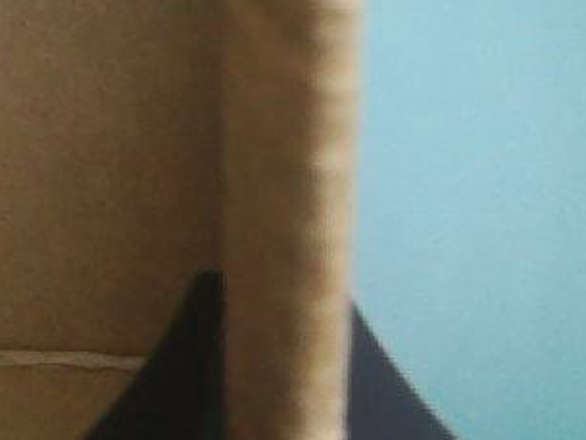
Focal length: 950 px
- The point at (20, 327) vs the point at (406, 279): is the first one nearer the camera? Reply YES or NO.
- YES
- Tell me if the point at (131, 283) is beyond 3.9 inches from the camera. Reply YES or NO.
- YES
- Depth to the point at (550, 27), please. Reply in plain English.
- Close to 15.0 inches.
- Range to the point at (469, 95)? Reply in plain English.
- Looks like 14.5 inches.
